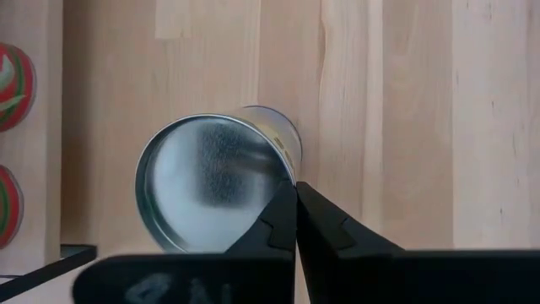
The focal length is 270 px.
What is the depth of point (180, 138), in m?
0.113
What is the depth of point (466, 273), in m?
0.034
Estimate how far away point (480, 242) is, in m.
0.182
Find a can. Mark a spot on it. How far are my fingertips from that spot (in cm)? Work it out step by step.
Where the fingertips would meet: pixel (297, 197), depth ≈ 10.9 cm
Can: pixel (18, 73), depth ≈ 18.7 cm
Ahead = object depth − fingertip depth = 18.7 − 10.9 = 7.8 cm
Right of the fingertips ≈ -18.5 cm
Down from the fingertips ≈ -7.2 cm
Total distance = √(ahead² + right² + down²) = √(7.8² + (-18.5)² + (-7.2)²) = 21.3 cm
